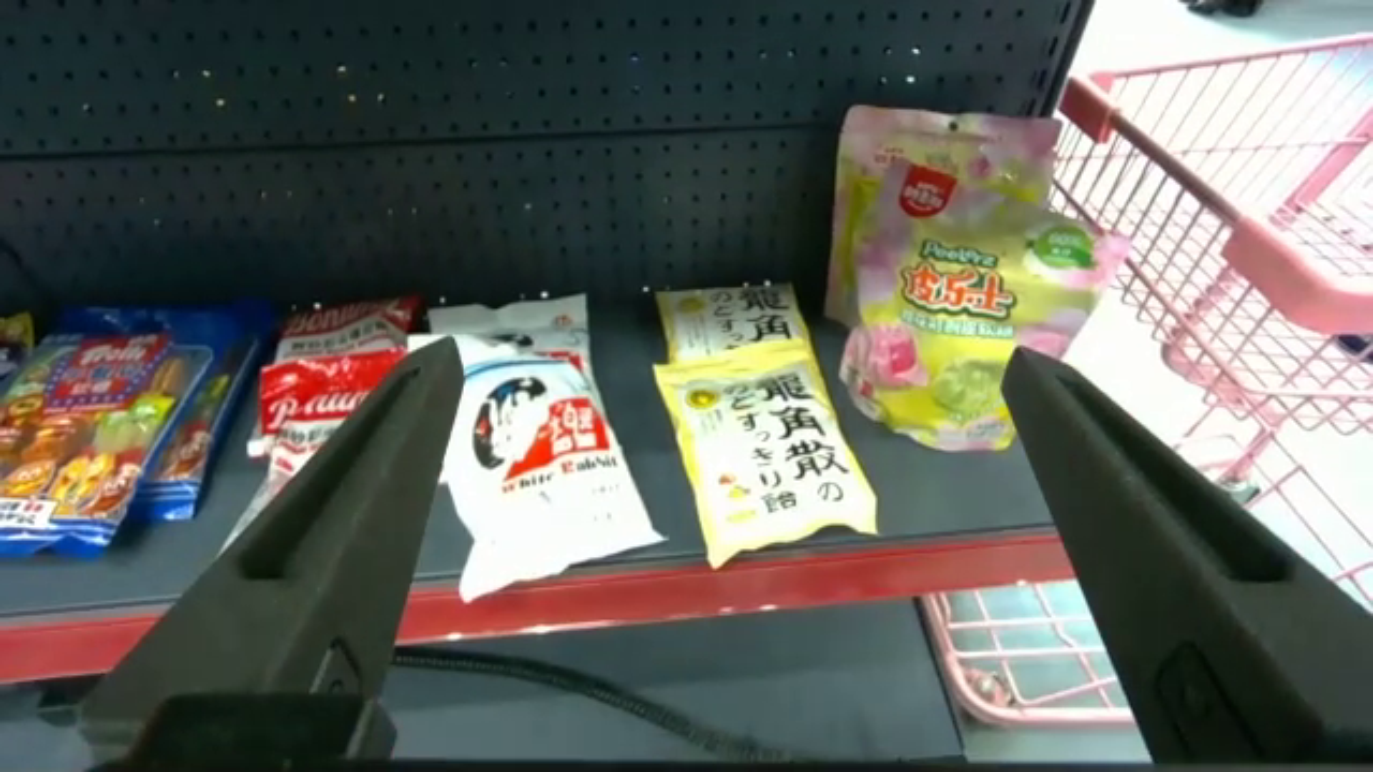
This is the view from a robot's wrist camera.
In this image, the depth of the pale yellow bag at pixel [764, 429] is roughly 521mm.
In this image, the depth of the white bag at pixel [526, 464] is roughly 477mm.
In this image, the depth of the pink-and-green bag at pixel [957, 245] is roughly 471mm.
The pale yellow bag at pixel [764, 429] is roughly 117mm across.
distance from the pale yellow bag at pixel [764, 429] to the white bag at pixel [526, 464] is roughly 172mm
